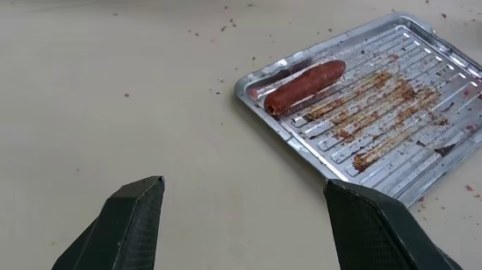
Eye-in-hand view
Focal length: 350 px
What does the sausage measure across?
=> 0.7 inches.
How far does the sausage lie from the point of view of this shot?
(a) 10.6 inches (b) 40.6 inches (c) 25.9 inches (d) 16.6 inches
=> (a) 10.6 inches
